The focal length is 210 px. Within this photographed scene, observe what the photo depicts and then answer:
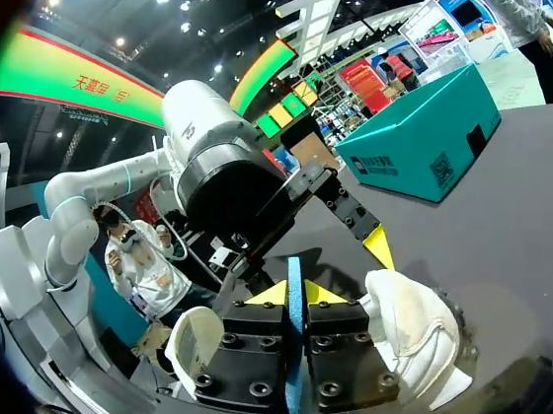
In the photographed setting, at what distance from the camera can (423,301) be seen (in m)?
0.08

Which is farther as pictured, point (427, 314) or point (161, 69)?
point (161, 69)

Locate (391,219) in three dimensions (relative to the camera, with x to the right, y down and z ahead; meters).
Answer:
(0.204, 0.022, 0.332)

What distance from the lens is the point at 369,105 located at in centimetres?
600.5

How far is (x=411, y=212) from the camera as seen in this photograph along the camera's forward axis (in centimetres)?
29.9

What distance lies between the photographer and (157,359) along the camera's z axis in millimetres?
1271

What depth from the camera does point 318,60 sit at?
21.946 ft

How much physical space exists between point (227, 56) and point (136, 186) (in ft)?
23.20

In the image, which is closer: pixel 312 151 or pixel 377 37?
pixel 312 151

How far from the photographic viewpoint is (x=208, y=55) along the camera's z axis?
5.00 m

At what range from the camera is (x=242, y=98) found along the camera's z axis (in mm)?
6714

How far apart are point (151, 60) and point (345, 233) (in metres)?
6.35

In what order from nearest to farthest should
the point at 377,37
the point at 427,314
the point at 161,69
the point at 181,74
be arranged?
the point at 427,314 → the point at 161,69 → the point at 181,74 → the point at 377,37

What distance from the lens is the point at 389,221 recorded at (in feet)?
1.09

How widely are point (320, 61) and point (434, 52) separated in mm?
4398

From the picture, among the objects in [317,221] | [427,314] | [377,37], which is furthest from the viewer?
[377,37]

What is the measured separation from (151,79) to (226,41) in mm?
2533

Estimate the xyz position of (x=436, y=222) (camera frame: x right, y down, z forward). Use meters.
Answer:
(0.224, 0.022, 0.231)

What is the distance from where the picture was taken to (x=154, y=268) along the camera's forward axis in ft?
3.77

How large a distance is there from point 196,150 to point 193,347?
0.603 ft

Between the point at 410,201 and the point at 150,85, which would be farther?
the point at 150,85

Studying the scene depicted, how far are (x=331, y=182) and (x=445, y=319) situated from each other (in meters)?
0.13

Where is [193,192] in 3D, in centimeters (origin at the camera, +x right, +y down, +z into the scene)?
(-5.5, -0.9, 13.1)
